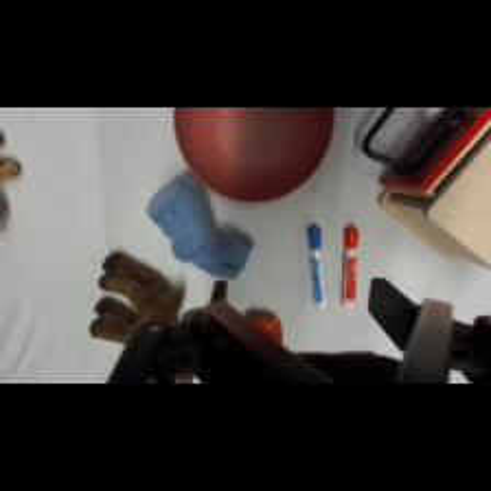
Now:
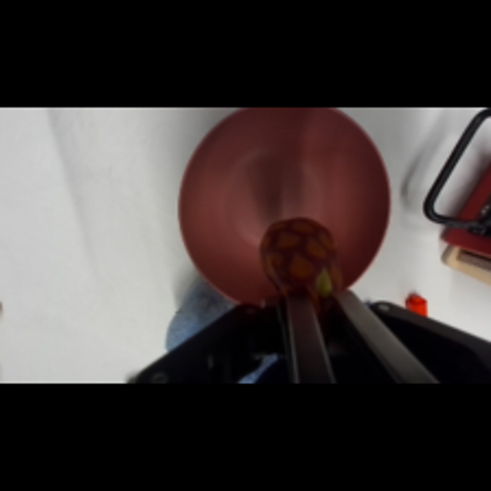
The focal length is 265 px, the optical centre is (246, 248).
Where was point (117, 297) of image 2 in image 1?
[115, 180]
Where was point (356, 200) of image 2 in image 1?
[314, 130]
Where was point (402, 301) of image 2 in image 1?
[341, 230]
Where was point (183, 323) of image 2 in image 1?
[163, 194]
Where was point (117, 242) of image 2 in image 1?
[123, 134]
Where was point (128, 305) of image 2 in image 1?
[123, 190]
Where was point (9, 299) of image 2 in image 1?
[29, 165]
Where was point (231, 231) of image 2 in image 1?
[215, 141]
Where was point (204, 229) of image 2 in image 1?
[193, 129]
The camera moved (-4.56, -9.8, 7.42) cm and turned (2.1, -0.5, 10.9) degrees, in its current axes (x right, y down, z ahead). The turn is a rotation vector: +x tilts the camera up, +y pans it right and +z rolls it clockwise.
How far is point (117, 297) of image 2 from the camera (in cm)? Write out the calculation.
In image 1: (115, 180)
Lens distortion: small
Without the rotation = (115, 180) rotated by (-2.1, 0.5, -10.9) degrees = (109, 216)
Disparity in y = 216 - 297 = -81 px
Pixels from centre = 216 - 248 = -32 px
Depth = (focal length * move down - pixels from centre * move ahead) / disparity = (265 * (-9.8) - (-32) * 7.42) / (-81) = (-2597 - (-237.44)) / (-81) = -2359.56 / (-81) = 29.1 cm
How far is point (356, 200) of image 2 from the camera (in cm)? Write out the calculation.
In image 1: (314, 130)
Lens distortion: small
Without the rotation = (314, 130) rotated by (-2.1, 0.5, -10.9) degrees = (293, 130)
Disparity in y = 130 - 200 = -70 px
Pixels from centre = 130 - 248 = -118 px
Depth = (focal length * move down - pixels from centre * move ahead) / disparity = (265 * (-9.8) - (-118) * 7.42) / (-70) = (-2597 - (-875.56)) / (-70) = -1721.44 / (-70) = 24.6 cm
